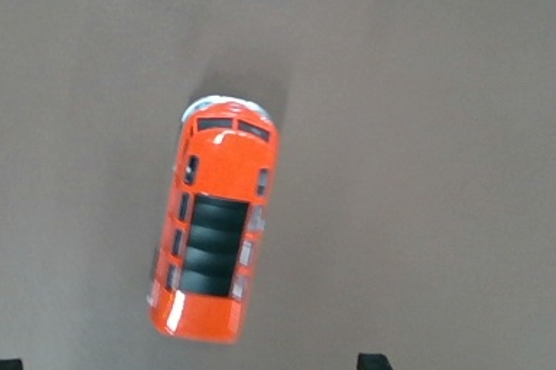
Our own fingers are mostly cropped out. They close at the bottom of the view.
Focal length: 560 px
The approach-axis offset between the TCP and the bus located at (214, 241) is 0.11 meters.
